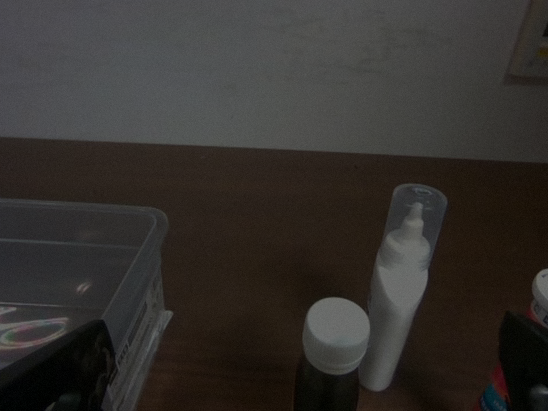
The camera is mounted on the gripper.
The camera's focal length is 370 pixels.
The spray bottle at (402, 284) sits 20.8 cm from the camera.
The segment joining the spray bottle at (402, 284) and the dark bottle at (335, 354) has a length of 7.2 cm.
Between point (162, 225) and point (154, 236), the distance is 1.3 cm.
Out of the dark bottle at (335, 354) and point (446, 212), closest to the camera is the dark bottle at (335, 354).
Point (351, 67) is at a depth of 54.0 cm.
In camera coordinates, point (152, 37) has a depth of 54.1 cm.
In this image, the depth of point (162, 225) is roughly 25.2 cm.
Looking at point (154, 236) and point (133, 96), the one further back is point (133, 96).
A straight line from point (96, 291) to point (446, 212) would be 40.0 cm long.
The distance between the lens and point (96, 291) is 30.2 cm.
